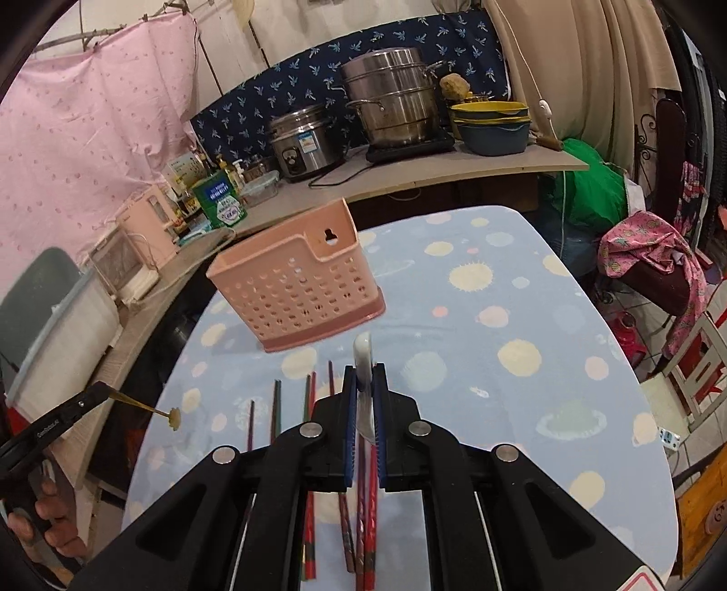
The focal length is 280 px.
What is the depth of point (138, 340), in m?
0.44
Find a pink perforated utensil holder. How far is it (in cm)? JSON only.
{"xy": [296, 282], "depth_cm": 31.7}
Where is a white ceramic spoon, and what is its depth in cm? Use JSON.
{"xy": [364, 359], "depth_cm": 10.6}
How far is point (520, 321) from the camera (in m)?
0.29
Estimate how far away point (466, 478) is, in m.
0.05
